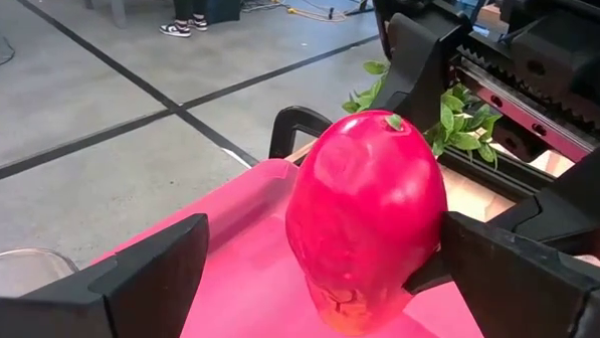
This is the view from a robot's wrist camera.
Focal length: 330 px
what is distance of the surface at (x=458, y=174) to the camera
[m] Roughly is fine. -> 0.4 m
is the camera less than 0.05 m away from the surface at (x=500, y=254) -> no
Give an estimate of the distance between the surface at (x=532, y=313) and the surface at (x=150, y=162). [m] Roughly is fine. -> 1.8 m
